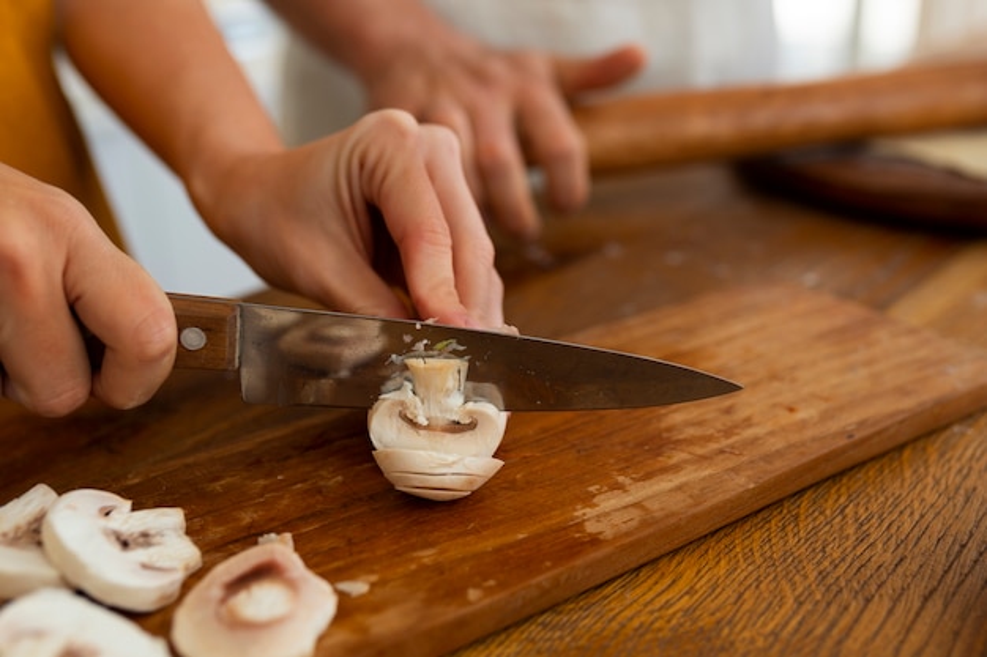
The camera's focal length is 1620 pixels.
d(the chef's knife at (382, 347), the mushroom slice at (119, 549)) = 11.4 cm
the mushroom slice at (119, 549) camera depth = 48.7 cm
